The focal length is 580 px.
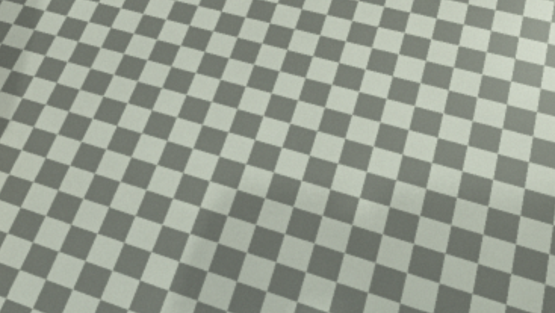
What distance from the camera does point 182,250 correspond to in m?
0.182

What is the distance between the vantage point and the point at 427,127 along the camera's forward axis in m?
0.202

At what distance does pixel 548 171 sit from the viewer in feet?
0.648

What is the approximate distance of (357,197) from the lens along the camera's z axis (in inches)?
7.53

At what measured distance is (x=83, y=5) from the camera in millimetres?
220

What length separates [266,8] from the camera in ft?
0.725

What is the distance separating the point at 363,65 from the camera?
0.695 feet

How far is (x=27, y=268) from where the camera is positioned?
6.96 inches
